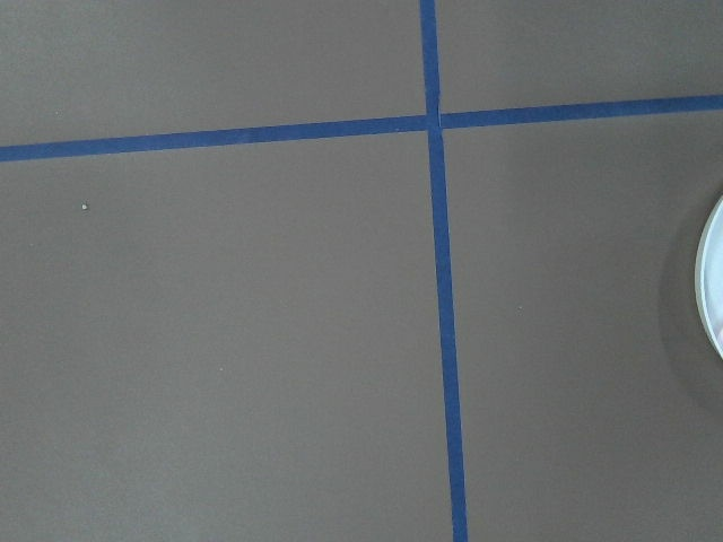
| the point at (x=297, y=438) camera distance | 347 mm |
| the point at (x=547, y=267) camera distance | 344 mm |
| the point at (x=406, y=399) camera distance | 347 mm |
